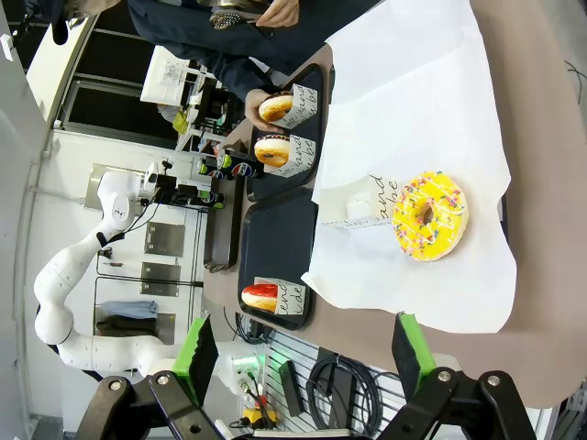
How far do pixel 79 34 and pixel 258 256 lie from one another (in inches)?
154.23

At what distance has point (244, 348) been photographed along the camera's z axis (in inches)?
39.08

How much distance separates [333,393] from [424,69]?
2.099 feet

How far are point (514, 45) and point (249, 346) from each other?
999 mm

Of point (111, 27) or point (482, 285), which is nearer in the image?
point (482, 285)

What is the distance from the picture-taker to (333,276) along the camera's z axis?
0.458 meters

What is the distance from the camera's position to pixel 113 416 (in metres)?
0.075

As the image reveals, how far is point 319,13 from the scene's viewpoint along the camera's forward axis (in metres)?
0.599

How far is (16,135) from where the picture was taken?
214.9cm

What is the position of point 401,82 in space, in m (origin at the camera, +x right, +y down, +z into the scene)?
(0.145, -0.191, 0.385)

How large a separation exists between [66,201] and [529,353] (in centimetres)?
398.4

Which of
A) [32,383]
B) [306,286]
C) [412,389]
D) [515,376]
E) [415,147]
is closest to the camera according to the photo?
[412,389]

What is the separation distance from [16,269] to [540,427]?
150.72 inches

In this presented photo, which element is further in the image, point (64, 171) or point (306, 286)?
point (64, 171)

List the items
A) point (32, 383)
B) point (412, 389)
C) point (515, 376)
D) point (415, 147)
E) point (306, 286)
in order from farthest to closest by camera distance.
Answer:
point (32, 383) → point (306, 286) → point (415, 147) → point (515, 376) → point (412, 389)

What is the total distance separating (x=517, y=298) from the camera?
0.261 meters

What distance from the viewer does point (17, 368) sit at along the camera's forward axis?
2466mm

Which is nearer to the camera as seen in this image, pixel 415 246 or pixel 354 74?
pixel 415 246

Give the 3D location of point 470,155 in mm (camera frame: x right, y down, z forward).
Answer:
(183, -76, 299)

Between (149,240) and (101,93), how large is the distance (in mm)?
1888

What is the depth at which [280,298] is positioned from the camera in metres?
0.562

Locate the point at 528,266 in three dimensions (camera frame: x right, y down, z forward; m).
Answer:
(0.223, 0.033, 0.254)

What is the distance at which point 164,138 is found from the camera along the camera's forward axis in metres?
3.664
